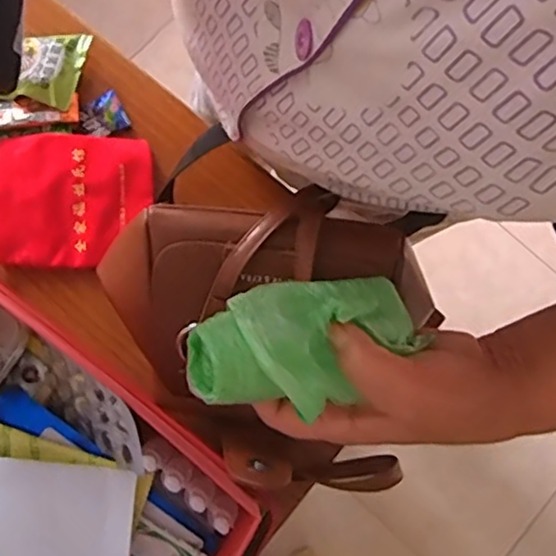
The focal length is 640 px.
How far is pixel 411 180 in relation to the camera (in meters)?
0.281

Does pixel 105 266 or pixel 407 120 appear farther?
pixel 105 266

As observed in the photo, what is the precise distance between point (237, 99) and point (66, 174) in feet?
0.643

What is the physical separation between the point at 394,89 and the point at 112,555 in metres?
0.293

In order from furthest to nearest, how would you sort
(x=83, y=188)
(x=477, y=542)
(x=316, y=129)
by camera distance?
(x=477, y=542), (x=83, y=188), (x=316, y=129)

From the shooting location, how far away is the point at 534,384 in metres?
0.321

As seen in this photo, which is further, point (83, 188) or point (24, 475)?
point (83, 188)

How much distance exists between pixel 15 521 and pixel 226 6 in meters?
0.307

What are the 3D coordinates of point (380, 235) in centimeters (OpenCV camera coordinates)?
(6.3, -2.7, 40.4)

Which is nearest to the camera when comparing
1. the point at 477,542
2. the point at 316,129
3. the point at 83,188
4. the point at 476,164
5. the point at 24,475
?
the point at 476,164

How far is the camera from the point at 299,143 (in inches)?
12.73

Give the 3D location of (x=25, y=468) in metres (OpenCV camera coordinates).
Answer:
(-0.154, 0.116, 0.383)

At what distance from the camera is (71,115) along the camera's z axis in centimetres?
47.1

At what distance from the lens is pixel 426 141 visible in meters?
0.254

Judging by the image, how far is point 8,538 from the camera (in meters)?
0.359

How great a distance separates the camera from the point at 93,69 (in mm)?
481

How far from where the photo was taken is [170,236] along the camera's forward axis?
1.286 feet

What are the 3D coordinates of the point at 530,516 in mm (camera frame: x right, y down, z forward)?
(468, 442, 1249)

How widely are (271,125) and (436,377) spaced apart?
0.490ft

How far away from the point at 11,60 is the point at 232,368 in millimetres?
197

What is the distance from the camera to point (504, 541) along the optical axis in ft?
4.047

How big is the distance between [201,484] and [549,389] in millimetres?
205

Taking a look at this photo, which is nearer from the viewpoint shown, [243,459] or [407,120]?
[407,120]
